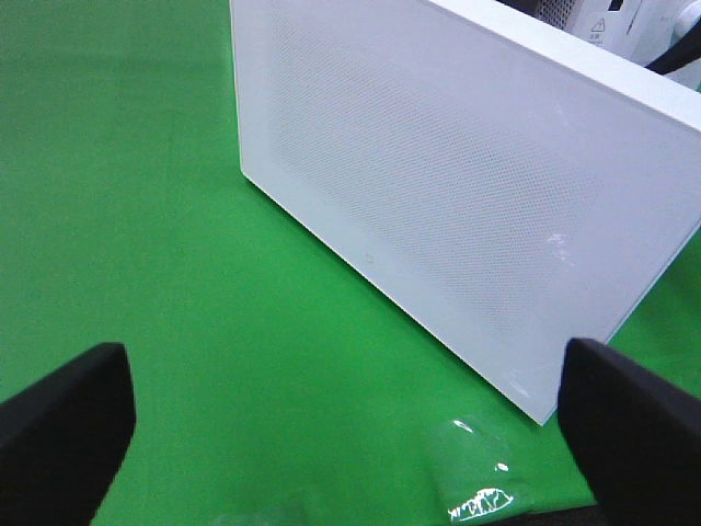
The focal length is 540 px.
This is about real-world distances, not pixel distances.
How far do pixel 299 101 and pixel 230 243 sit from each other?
0.16 metres

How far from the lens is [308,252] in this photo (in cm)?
48.0

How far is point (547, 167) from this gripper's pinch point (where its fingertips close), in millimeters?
184

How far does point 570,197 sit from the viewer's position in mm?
261

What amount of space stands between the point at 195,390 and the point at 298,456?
0.09 m

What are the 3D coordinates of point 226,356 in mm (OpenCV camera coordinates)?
(-92, 88, 407)

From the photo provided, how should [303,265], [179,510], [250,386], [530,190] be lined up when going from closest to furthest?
[530,190]
[179,510]
[250,386]
[303,265]

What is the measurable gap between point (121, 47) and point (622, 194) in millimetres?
639

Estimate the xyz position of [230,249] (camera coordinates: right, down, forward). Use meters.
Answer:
(-0.104, 0.009, 0.477)

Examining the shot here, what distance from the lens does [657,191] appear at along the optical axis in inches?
8.98

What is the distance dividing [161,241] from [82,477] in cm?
39.8

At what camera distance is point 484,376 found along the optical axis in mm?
394

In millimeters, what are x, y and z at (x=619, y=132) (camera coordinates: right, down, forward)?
(113, -45, 228)

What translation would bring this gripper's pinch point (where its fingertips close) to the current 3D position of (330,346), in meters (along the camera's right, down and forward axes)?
(-0.014, 0.052, 0.297)

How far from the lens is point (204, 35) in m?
0.71

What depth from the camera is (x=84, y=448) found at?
0.10 m

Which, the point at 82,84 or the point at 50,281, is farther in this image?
the point at 82,84

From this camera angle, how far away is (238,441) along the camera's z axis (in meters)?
0.36

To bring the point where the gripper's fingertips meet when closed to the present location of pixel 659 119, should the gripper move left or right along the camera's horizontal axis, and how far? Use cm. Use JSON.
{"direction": "right", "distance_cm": 12.2}

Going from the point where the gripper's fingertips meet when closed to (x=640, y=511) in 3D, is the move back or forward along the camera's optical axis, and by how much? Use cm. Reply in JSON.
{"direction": "back", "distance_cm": 2.7}

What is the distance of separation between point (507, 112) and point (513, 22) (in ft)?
0.13

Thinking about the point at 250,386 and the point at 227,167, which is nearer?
the point at 250,386

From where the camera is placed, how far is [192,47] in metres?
0.69

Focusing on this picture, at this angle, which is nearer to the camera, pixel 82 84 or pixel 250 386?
pixel 250 386

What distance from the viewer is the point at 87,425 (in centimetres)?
10.1

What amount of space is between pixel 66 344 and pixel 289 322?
0.17m

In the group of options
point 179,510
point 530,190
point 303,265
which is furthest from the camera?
point 303,265
